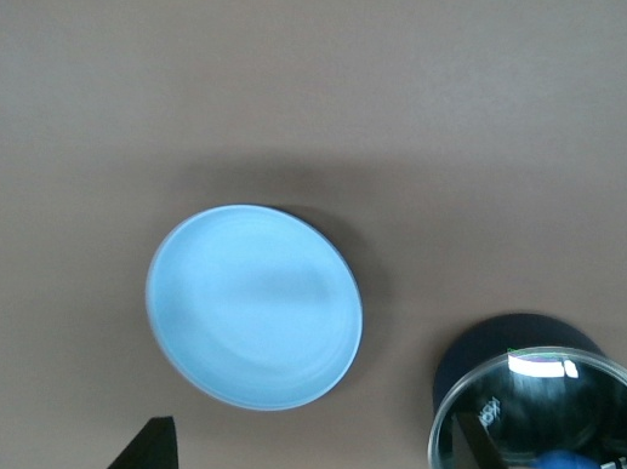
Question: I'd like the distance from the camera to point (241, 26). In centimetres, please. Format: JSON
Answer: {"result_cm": 39.4}

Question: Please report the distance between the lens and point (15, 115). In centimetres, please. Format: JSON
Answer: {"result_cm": 45.5}

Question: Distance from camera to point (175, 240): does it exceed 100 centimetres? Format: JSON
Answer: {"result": false}

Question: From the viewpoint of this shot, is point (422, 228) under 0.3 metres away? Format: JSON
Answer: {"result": false}

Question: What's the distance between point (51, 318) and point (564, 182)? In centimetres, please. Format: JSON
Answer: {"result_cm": 51.0}

